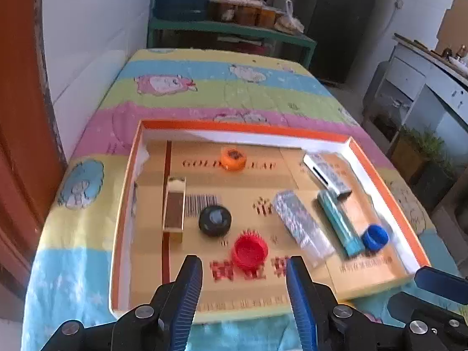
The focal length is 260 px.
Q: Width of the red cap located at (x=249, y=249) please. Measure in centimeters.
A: 3.4 cm
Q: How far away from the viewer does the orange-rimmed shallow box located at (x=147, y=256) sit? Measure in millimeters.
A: Looks like 204 mm.
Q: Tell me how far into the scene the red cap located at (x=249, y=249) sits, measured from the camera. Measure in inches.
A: 8.9 in or so.
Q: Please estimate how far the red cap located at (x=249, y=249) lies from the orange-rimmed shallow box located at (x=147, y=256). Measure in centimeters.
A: Somewhere around 9.0 cm.
